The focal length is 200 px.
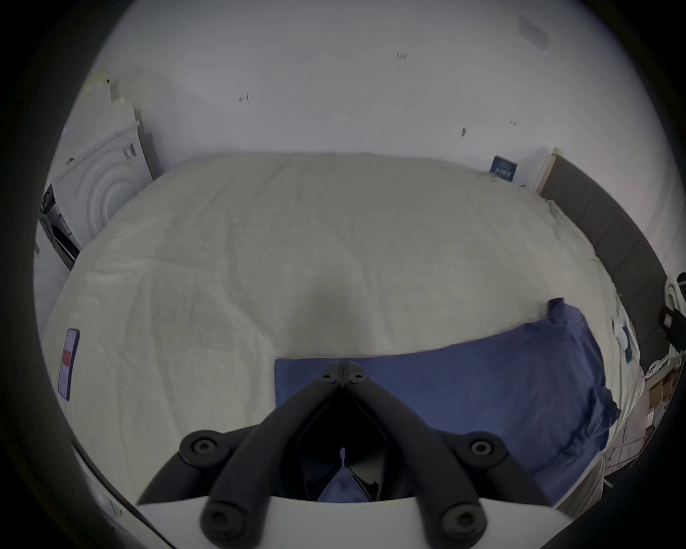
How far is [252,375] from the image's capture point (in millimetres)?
195

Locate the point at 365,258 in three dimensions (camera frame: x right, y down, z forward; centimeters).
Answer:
(3.4, -2.5, 31.5)

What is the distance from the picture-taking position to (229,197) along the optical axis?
43.7 cm

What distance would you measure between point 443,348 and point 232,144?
109.6 cm

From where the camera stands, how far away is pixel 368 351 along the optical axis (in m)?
0.223

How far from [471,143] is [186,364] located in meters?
1.207

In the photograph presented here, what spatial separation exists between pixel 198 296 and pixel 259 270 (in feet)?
0.346

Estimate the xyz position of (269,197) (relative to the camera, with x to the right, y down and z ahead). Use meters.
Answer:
(-0.176, -0.184, 0.435)

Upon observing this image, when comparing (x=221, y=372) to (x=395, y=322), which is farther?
(x=395, y=322)

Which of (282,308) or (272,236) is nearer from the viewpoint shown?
(282,308)

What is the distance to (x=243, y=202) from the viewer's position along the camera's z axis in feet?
1.367

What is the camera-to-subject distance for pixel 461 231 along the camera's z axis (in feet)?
1.286

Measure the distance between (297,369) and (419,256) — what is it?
25.9cm

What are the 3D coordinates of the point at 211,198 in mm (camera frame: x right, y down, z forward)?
(-345, -200, 432)

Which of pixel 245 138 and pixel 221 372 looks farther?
pixel 245 138

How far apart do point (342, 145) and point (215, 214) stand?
64.8cm

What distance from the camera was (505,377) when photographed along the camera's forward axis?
19.5 cm

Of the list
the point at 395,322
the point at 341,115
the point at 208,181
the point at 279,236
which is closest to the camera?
the point at 395,322

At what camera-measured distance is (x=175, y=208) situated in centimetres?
40.5

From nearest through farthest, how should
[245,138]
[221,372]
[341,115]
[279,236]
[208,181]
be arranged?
[221,372]
[279,236]
[208,181]
[341,115]
[245,138]

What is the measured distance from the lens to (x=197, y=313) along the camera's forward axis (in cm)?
23.3

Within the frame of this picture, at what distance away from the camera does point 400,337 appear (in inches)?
9.28

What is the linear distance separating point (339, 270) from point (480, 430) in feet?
0.959
